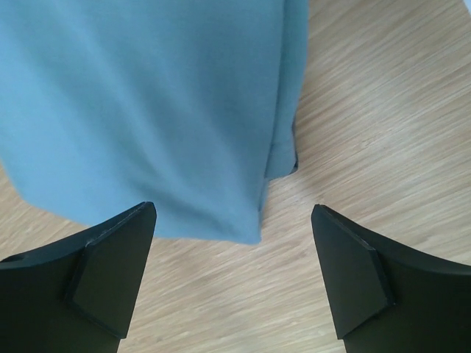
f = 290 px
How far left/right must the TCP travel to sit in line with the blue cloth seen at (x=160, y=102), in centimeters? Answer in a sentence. The TCP must translate sideways to align with the blue cloth seen at (x=160, y=102), by 5.4 cm to the left.
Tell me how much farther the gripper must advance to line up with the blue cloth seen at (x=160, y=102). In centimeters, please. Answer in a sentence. In the pointing direction, the distance still to close between the jaws and the blue cloth seen at (x=160, y=102) is 9.6 cm.
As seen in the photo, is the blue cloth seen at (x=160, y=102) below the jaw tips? No.
